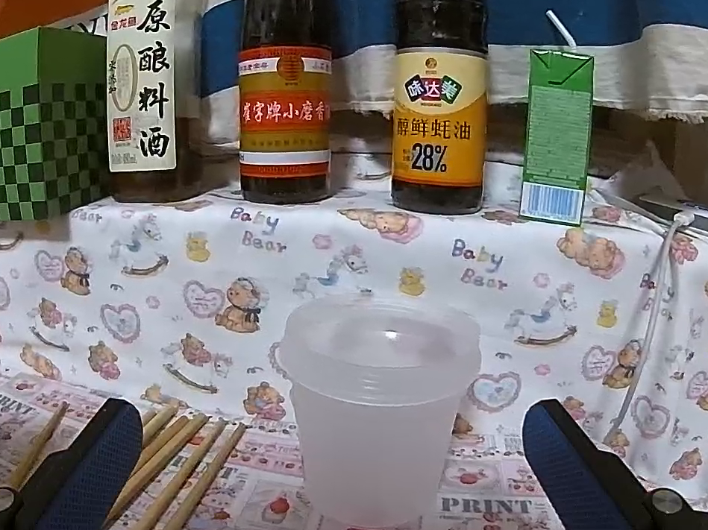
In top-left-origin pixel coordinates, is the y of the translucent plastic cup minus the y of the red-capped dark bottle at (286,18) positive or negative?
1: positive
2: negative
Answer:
1
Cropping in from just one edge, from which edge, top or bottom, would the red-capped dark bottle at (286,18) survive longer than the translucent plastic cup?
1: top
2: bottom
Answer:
2
